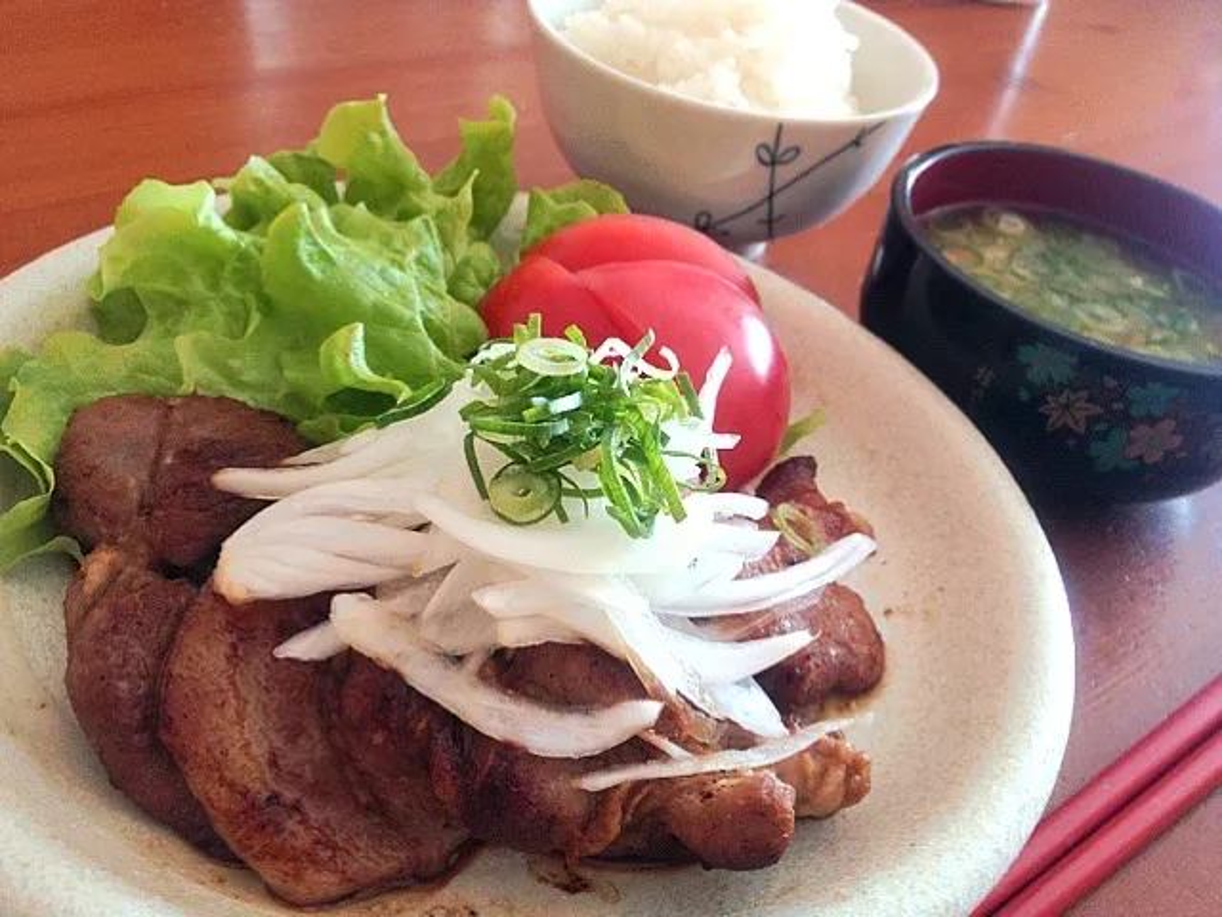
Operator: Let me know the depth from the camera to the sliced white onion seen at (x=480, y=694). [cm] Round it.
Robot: About 32 centimeters.
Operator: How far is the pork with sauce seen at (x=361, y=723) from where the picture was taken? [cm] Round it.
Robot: Around 32 centimeters.
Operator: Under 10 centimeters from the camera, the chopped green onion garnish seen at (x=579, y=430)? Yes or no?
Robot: No
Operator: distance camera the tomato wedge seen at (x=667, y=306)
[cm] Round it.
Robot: It's 42 centimeters away.
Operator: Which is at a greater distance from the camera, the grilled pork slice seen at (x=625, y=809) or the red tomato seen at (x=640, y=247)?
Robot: The red tomato is more distant.
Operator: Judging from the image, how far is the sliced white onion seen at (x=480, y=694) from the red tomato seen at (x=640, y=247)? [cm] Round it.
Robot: I'd say 16 centimeters.
